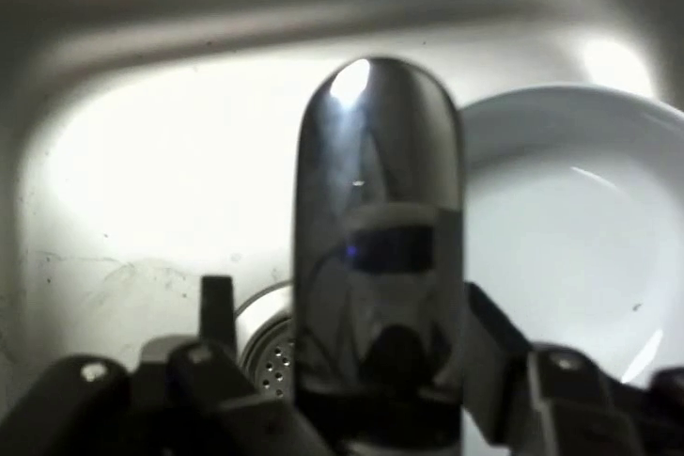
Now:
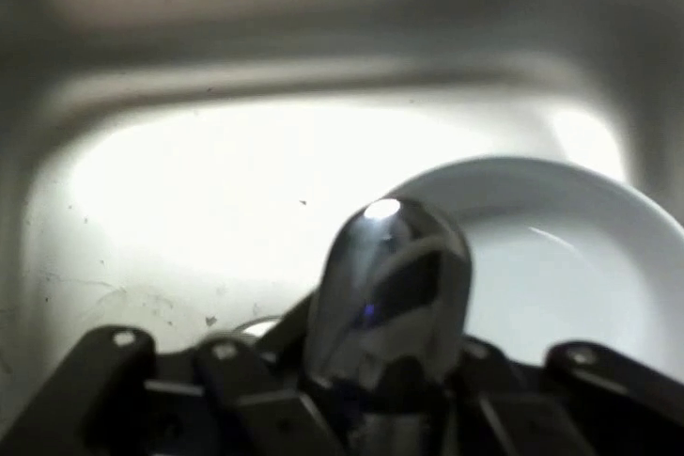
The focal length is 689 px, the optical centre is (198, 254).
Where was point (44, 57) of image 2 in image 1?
[28, 18]
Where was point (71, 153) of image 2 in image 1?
[64, 120]
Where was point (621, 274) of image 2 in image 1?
[659, 205]
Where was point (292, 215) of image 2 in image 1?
hidden
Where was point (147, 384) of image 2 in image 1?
on the gripper
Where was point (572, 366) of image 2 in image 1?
on the gripper
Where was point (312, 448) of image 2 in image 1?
on the gripper
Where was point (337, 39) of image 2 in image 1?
out of view
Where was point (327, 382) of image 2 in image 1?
on the gripper
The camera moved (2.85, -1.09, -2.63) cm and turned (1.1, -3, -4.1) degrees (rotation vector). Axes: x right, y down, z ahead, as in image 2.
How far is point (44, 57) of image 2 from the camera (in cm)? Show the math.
In image 1: (28, 18)
Lens distortion: small
Without the rotation = (28, 18) rotated by (-1.1, 3, 4.1) degrees = (83, 25)
Shift in x = 83 - 44 = 39 px
Pixels from centre = 83 - 198 = -115 px
Depth = (focal length * move right - pixels from centre * move ahead) / shift = (689 * 2.85 - (-115) * (-2.63)) / 39 = (1963.65 - 302.45) / 39 = 1661.2 / 39 = 42.6 cm
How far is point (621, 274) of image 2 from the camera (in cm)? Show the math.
In image 1: (659, 205)
Lens distortion: small
Without the rotation = (659, 205) rotated by (-1.1, 3, 4.1) degrees = (715, 252)
Shift in x = 715 - 621 = 94 px
Pixels from centre = 715 - 198 = 517 px
Depth = (focal length * move right - pixels from centre * move ahead) / shift = (689 * 2.85 - 517 * (-2.63)) / 94 = (1963.65 - (-1359.71)) / 94 = 3323.36 / 94 = 35.4 cm
